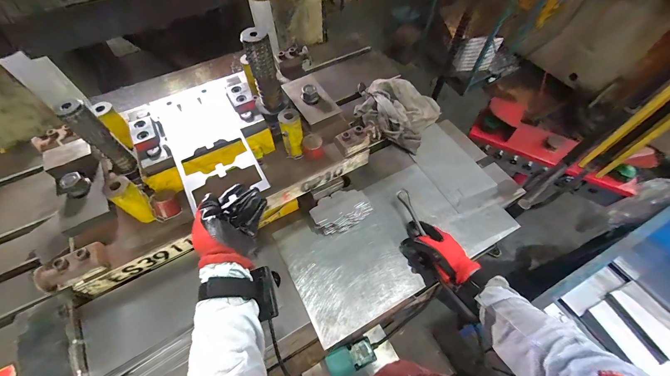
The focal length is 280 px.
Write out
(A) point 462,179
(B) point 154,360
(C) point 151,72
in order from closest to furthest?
1. (B) point 154,360
2. (A) point 462,179
3. (C) point 151,72

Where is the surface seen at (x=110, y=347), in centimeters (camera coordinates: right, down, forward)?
(-35.6, 25.3, 44.7)

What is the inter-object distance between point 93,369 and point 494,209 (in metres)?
0.79

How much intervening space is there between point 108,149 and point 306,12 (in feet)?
2.45

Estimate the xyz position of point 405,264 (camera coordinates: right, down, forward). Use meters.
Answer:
(0.151, 0.163, 0.601)

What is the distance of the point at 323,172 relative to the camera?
58.8 centimetres

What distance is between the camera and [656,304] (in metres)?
1.15

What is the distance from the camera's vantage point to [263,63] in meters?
0.50

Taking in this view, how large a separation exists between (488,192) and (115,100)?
57.78 inches

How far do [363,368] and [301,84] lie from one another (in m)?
1.11

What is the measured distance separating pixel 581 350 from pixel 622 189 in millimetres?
989

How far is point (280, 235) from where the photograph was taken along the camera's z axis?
627 mm

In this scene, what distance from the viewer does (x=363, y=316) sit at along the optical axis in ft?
1.80

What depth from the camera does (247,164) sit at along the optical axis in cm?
47.3

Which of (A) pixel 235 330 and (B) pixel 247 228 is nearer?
(A) pixel 235 330

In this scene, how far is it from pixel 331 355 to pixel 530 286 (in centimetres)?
82.1

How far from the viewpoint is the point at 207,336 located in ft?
1.04

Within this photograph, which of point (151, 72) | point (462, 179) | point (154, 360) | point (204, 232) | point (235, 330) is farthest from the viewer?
point (151, 72)

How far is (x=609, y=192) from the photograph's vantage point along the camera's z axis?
1.04 meters

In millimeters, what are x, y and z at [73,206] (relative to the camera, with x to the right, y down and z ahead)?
(-472, 33, 510)

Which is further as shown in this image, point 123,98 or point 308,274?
point 123,98

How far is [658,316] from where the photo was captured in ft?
3.71

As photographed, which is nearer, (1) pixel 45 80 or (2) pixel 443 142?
(2) pixel 443 142
